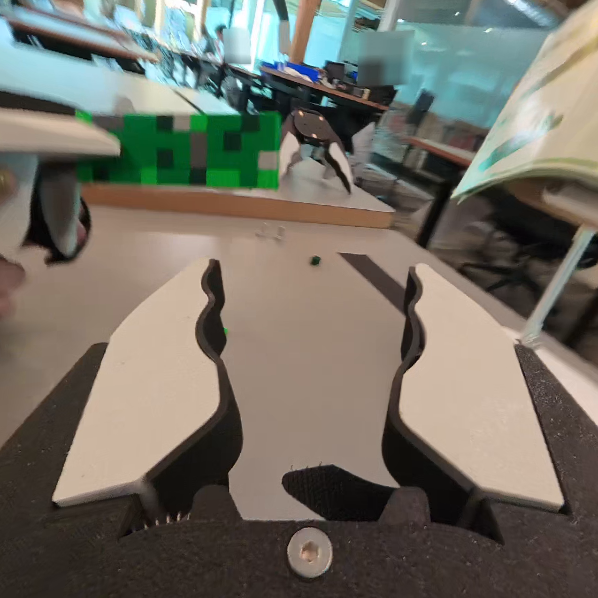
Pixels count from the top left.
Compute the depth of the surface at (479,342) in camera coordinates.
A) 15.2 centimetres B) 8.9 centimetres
B
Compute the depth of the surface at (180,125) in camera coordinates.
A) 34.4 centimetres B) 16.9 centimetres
B
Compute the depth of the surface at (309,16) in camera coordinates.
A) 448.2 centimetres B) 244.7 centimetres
A
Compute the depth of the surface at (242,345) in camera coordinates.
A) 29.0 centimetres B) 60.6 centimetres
A
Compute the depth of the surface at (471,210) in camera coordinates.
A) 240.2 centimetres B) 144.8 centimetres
A
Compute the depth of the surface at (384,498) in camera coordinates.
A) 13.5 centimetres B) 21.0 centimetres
B
